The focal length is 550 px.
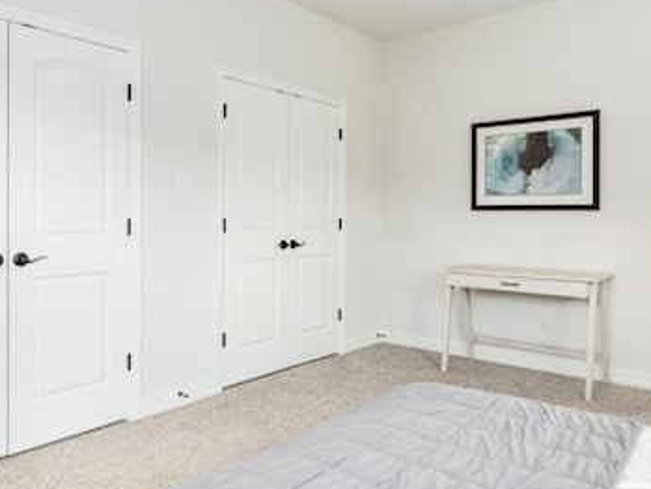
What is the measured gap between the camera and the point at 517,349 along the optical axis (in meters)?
4.32

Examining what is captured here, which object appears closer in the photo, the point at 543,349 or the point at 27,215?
the point at 27,215

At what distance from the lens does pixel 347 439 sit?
146 cm

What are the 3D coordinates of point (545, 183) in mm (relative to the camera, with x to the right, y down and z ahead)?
(1665, -462, 4171)

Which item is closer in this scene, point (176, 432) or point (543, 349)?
point (176, 432)

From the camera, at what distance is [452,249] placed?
15.3 ft

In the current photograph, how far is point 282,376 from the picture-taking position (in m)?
4.04

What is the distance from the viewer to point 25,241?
270cm

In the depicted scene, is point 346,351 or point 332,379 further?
point 346,351

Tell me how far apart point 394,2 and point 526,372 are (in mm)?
2944

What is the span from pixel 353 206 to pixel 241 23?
5.84 ft

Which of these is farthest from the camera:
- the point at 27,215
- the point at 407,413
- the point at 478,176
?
the point at 478,176

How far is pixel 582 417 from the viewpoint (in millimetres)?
1648

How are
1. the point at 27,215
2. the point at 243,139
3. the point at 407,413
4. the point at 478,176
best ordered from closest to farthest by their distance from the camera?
1. the point at 407,413
2. the point at 27,215
3. the point at 243,139
4. the point at 478,176

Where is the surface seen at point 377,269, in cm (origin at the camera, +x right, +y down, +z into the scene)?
(48, 23, 510)

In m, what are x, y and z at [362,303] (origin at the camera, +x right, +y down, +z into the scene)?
(0.33, 0.52, 4.94)

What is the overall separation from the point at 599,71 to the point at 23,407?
4187 mm

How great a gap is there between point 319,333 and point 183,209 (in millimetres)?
1662

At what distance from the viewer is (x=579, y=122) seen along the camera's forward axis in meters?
3.99

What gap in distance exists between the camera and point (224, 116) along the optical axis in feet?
12.0

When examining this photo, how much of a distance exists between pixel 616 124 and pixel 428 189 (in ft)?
5.04

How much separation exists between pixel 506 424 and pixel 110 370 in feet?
7.51

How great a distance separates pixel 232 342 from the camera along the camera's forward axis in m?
3.80
